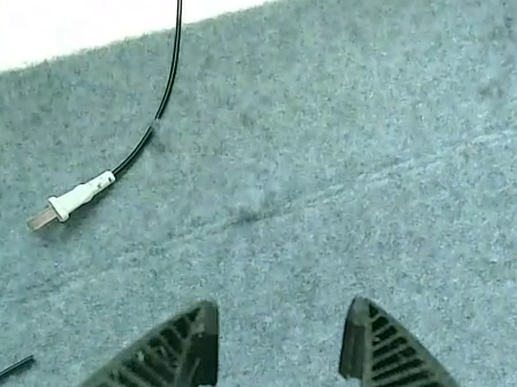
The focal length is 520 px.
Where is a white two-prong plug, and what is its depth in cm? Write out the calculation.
Pixel: (60, 206)
Edges: (28, 223), (112, 183)
Size in the image = √((112 − 28)² + (223 − 183)²) = 93 px
Physical size ≈ 5.0 cm
Distance = focal length × physical size / size in the image = 520 × 5.0 / 93 = 28.0 cm
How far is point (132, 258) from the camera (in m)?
0.301
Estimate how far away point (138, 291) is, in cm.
29.9
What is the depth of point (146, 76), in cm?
31.9
